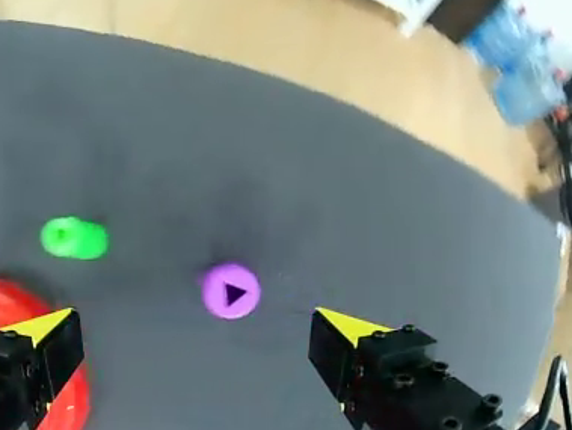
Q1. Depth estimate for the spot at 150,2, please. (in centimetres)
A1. 99.1 centimetres

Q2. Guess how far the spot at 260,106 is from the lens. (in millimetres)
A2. 254 millimetres

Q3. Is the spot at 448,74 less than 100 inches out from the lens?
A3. Yes

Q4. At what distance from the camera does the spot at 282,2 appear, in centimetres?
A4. 110.6 centimetres

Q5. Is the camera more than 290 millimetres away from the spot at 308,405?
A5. No

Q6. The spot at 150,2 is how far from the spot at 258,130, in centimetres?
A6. 118.7 centimetres

